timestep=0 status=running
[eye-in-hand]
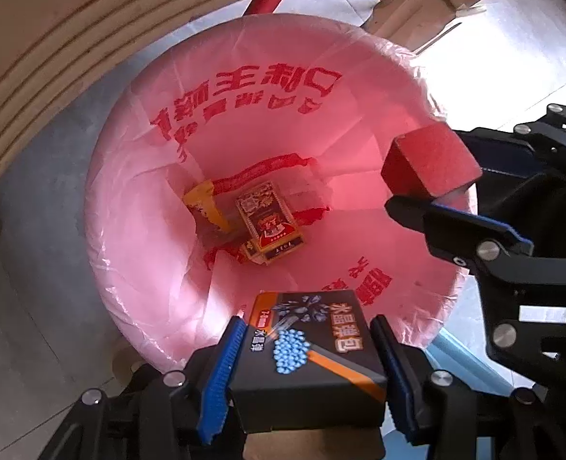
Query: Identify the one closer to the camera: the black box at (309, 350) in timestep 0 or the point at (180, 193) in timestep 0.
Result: Pretty sure it's the black box at (309, 350) in timestep 0.
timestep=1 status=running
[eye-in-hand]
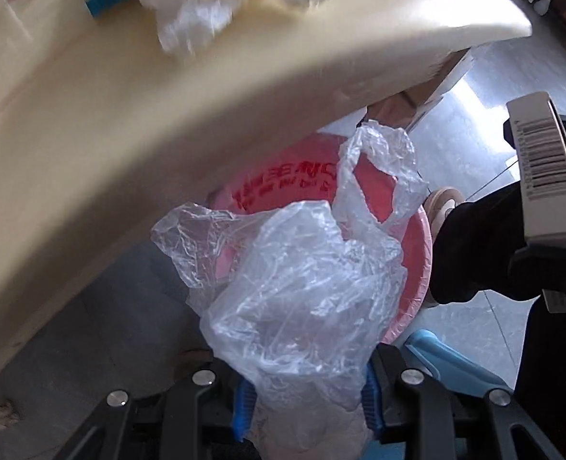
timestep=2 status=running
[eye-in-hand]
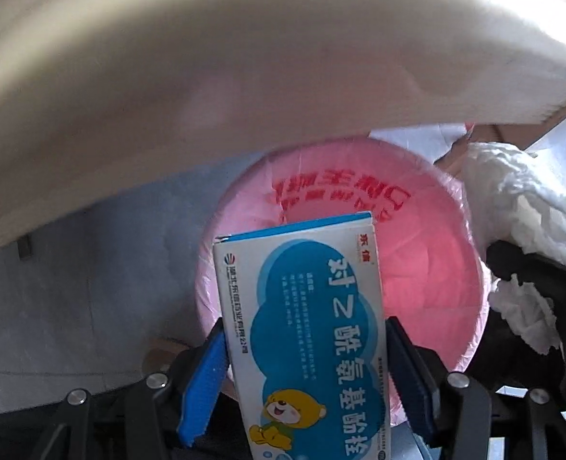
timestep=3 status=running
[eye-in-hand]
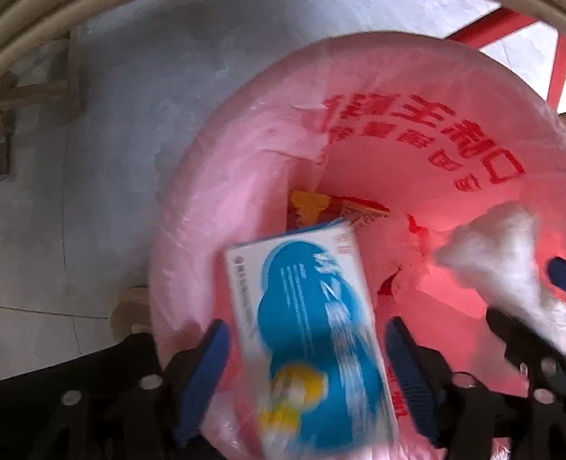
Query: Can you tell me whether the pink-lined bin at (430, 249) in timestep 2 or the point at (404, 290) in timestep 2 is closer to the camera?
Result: The pink-lined bin at (430, 249) in timestep 2 is the nearer one.
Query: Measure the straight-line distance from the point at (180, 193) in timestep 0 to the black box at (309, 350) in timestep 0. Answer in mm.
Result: That's roughly 232mm.
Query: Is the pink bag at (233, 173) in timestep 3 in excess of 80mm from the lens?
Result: yes
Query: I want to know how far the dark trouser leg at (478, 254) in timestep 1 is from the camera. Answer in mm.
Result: 364mm, roughly.
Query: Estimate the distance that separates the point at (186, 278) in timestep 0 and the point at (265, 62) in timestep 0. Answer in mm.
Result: Roughly 189mm.
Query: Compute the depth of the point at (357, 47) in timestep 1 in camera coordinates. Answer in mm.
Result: The depth is 129mm.
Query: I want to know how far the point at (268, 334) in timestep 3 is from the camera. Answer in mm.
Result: 112mm, roughly.
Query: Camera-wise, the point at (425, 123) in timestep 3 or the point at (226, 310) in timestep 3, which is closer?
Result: The point at (226, 310) in timestep 3, it seems.
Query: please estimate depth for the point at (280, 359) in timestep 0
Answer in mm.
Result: Roughly 94mm.
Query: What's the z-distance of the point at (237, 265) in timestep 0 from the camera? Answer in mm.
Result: I'd estimate 372mm.
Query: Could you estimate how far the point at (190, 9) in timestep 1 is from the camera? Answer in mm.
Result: I'd say 96mm.
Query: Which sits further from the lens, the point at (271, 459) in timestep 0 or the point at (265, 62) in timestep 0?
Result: The point at (265, 62) in timestep 0 lies farther out.
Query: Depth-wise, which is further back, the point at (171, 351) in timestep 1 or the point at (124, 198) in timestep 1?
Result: The point at (171, 351) in timestep 1 lies farther out.
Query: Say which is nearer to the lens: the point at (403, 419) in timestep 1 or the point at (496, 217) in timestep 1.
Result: The point at (403, 419) in timestep 1, it seems.
